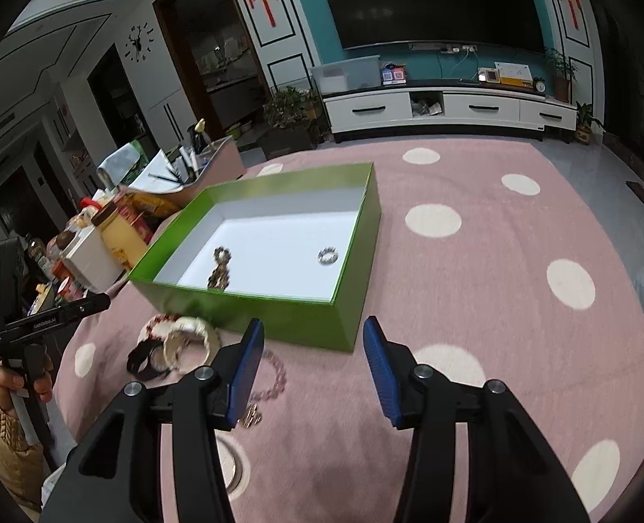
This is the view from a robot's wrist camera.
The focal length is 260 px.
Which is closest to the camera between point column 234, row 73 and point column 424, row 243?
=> point column 424, row 243
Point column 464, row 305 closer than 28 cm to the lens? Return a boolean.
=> true
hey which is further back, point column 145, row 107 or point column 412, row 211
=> point column 145, row 107
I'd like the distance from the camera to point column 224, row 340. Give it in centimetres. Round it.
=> 25 cm
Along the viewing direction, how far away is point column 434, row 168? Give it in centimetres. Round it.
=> 38 cm
